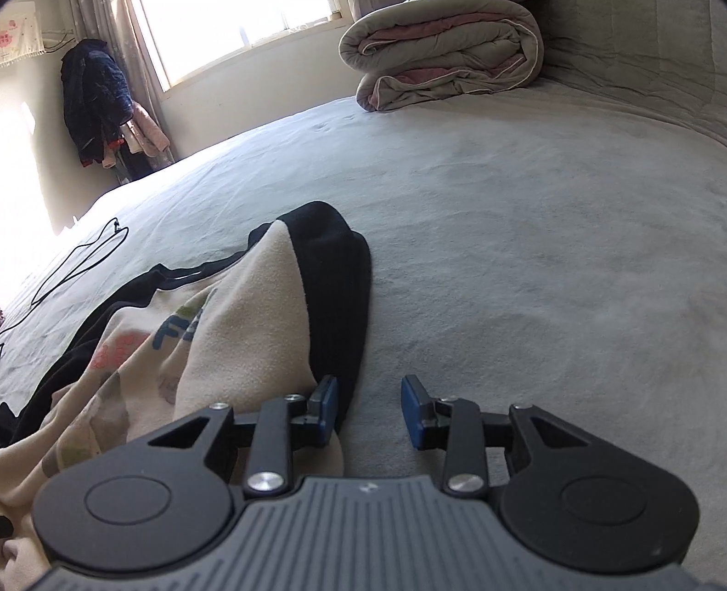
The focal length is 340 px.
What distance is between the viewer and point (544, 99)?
1.663ft

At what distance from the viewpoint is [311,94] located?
198.9cm

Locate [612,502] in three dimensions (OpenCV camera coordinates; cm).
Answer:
(4.6, 3.8, 4.2)

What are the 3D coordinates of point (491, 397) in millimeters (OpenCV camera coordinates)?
(58, 46, 144)

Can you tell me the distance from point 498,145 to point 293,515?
426 mm

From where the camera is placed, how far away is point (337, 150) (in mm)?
520

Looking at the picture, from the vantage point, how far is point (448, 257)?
23.0 cm

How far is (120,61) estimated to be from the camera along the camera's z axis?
1.509 meters

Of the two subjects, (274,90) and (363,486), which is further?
(274,90)

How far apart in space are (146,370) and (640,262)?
0.339m

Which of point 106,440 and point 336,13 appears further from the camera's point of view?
point 336,13

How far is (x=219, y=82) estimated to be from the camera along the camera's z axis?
6.174 feet

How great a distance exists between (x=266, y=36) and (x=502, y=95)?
2057 mm

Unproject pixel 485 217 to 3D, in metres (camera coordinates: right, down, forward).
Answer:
(0.097, -0.063, 0.255)

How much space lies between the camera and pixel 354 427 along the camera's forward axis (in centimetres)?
15.1

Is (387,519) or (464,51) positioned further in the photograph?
(464,51)

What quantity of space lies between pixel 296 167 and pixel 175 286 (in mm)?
301

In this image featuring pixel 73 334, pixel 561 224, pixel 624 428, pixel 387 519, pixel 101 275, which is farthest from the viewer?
pixel 101 275

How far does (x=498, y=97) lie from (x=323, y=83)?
1756mm

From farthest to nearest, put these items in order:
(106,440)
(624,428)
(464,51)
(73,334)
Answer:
(464,51), (73,334), (106,440), (624,428)

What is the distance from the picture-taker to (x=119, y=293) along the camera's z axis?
308mm

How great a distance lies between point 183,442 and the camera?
73 mm

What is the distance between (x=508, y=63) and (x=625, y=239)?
2.249 ft
